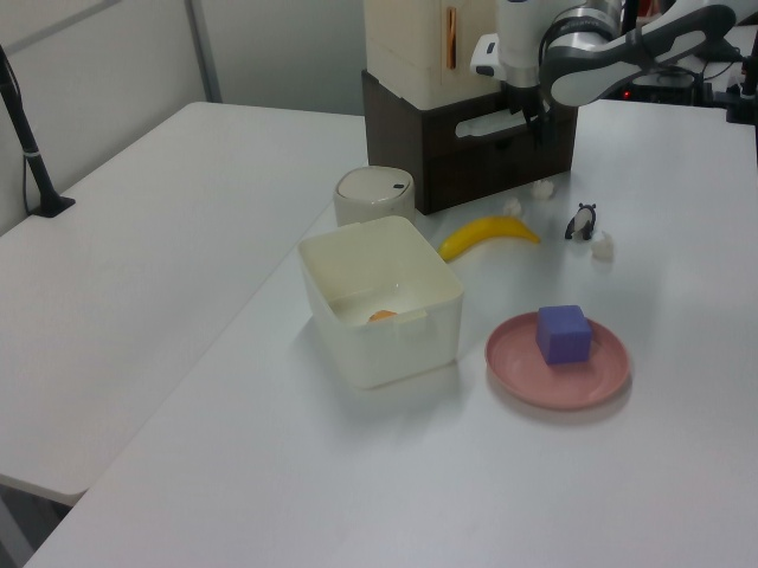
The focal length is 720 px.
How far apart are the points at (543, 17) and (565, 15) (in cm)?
3.1
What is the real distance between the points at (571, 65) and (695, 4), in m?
0.165
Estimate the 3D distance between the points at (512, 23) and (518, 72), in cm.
10.3
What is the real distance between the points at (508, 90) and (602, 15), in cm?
22.1
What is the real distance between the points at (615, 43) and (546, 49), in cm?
15.2
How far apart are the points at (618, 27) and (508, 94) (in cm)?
22.4
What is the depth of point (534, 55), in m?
1.088
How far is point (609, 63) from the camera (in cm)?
96.2
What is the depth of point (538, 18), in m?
1.021
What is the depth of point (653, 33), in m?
0.921
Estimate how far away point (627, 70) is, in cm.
96.7
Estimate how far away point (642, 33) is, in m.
0.931
